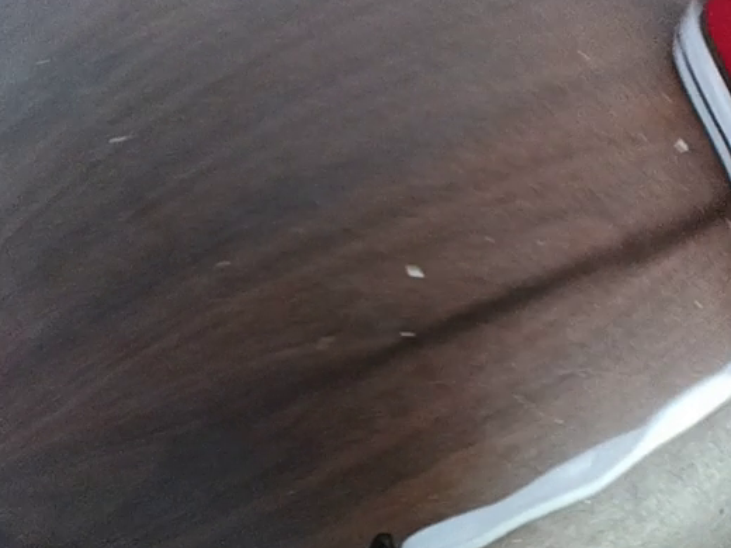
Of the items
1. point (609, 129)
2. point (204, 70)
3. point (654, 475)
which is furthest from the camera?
point (204, 70)

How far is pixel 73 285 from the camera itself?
0.604 ft

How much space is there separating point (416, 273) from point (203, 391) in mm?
89

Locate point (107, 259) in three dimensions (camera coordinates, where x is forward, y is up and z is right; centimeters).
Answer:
(18.4, 0.8, -11.1)

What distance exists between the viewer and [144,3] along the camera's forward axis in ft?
0.729

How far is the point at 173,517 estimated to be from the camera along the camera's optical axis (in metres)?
0.154

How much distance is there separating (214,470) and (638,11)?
26.9 centimetres

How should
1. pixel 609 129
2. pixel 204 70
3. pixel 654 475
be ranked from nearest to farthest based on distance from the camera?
pixel 654 475 < pixel 609 129 < pixel 204 70

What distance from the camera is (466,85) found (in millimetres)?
177

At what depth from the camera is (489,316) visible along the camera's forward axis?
15.4 cm

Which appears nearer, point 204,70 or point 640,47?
point 640,47

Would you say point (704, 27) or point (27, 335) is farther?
point (27, 335)

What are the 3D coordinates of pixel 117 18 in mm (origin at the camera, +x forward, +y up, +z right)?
(223, 149, -145)

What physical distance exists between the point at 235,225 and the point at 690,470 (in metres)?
0.192

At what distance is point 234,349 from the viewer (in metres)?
0.165

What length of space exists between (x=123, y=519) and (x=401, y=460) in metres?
0.117

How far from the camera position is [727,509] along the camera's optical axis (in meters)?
0.123

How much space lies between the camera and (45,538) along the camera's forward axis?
0.160 meters

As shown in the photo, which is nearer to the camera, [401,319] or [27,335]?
[401,319]

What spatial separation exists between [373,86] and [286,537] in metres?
0.174

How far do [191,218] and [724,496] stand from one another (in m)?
0.232

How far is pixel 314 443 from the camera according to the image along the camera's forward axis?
0.153m

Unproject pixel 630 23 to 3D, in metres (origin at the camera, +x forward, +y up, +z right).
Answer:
(0.174, 0.119, 0.119)
